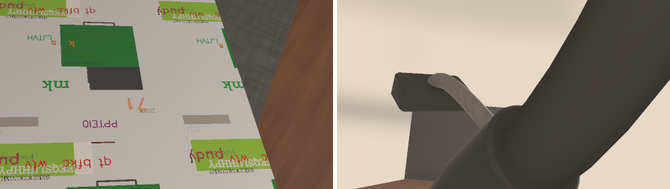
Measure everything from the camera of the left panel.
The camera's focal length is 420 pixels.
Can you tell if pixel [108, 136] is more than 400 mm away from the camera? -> No.
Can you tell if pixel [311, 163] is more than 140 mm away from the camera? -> Yes.
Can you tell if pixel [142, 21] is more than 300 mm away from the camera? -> No.
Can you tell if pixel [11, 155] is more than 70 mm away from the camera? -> Yes.
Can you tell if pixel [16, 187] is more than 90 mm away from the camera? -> Yes.
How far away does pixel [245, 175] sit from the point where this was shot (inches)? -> ~7.9 in.
